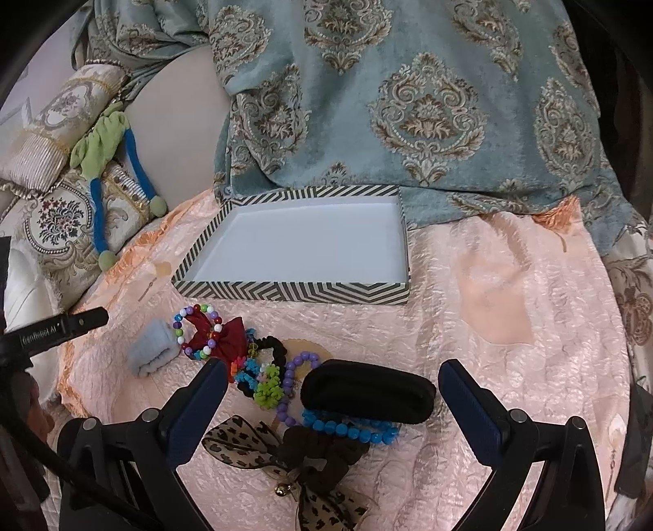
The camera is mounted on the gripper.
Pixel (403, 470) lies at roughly 6.0 inches from the camera.
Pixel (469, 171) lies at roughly 14.2 inches from the camera.
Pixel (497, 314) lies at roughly 9.4 inches from the camera.
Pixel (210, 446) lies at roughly 5.7 inches from the camera.
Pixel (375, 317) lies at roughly 10.6 inches from the camera.
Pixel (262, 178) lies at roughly 20.0 inches from the camera.
